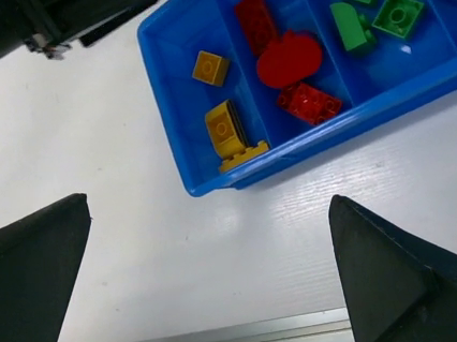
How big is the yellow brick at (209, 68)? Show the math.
True span ≈ 3.7 cm
Endpoints: (196, 64), (226, 74)
Apparent span = √((226 − 196)² + (74 − 64)²) = 32 px
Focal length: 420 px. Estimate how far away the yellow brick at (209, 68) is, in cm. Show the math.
Depth = focal length × true span ÷ apparent span = 420 × 3.7 ÷ 32 = 48.6 cm
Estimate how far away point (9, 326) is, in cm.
9.6
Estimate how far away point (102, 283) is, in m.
0.59
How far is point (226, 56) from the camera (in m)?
0.48
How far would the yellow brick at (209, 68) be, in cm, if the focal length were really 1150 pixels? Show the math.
Depth = focal length × true span ÷ apparent span = 1150 × 3.7 ÷ 32 = 133.0 cm
